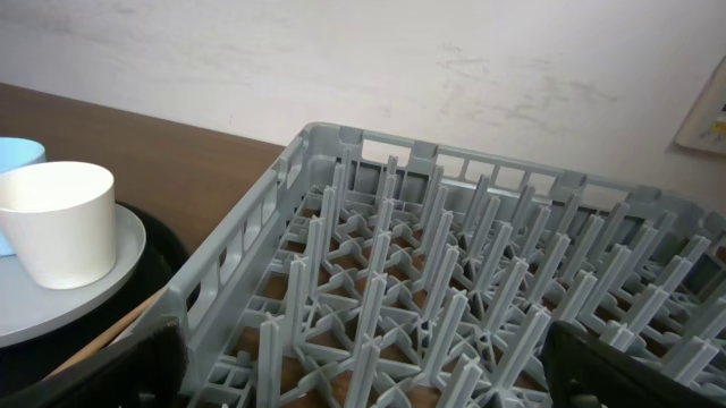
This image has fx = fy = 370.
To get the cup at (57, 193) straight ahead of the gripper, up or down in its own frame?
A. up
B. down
B
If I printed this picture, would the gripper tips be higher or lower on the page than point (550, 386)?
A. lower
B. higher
B
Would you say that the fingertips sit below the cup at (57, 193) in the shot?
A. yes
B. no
A
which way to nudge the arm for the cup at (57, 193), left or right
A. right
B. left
B
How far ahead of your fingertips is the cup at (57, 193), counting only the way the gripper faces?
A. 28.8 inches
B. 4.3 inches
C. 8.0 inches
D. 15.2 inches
C
